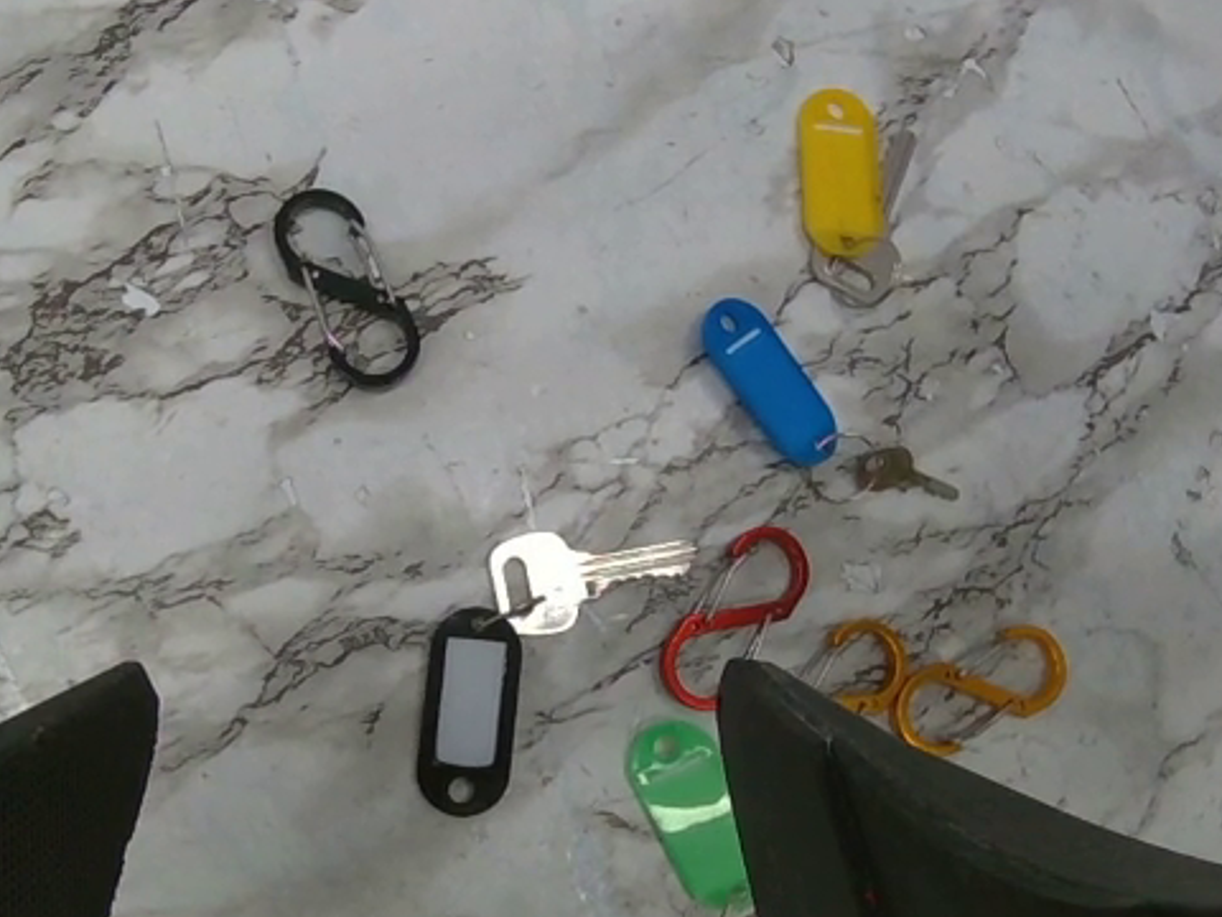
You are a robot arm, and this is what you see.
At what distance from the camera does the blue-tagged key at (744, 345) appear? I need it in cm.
25.4

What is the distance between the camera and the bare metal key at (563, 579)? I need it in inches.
9.6

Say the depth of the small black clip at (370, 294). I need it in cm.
23.7

